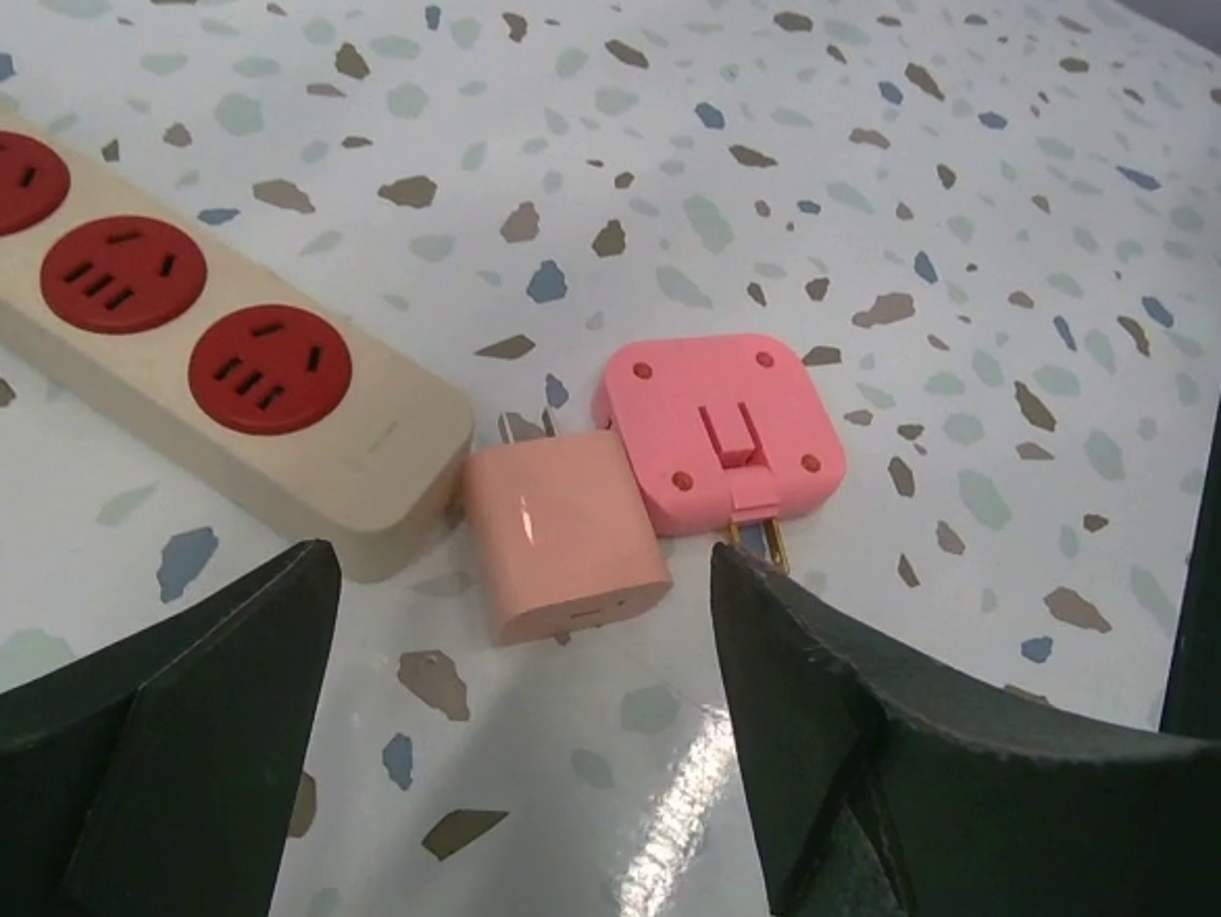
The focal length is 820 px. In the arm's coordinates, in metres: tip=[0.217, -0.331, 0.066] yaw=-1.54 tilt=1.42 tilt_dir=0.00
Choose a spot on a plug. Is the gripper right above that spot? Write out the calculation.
Plug: at (561, 526)
Going straight down, the gripper lands at: (489, 659)
Gap right in the image ≈ 0.013 m
Gap up in the image ≈ 0.025 m
Image right, in the arm's axes = (cos(yaw), sin(yaw)) = (cos(-1.54), sin(-1.54)) = (0.031, -1.000)
Image up, in the arm's axes = (-sin(yaw), cos(yaw)) = (1.000, 0.031)
Move = gap right · image right + gap up · image up = 0.013 · (0.031, -1.000) + 0.025 · (1.000, 0.031) = (0.025, -0.012) m
Target = tip + move = (0.217, -0.331) + (0.025, -0.012) = (0.242, -0.343) m
Distance to move = √(0.025² + (-0.012)²) = 0.028 m
Lined up (within 0.02 m)? 0.028 ≥ 0.02, so no
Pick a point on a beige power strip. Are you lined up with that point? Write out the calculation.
Beige power strip: at (367, 474)
Going straight down, the gripper lands at: (489, 659)
Gap right in the image ≈ -0.032 m
Gap up in the image ≈ 0.032 m
Image right, in the arm's axes = (cos(yaw), sin(yaw)) = (cos(-1.54), sin(-1.54)) = (0.031, -1.000)
Image up, in the arm's axes = (-sin(yaw), cos(yaw)) = (1.000, 0.031)
Move = gap right · image right + gap up · image up = -0.032 · (0.031, -1.000) + 0.032 · (1.000, 0.031) = (0.031, 0.033) m
Target = tip + move = (0.217, -0.331) + (0.031, 0.033) = (0.248, -0.298) m
Distance to move = √(0.031² + 0.033²) = 0.045 m
Lined up (within 0.02 m)? 0.045 ≥ 0.02, so no
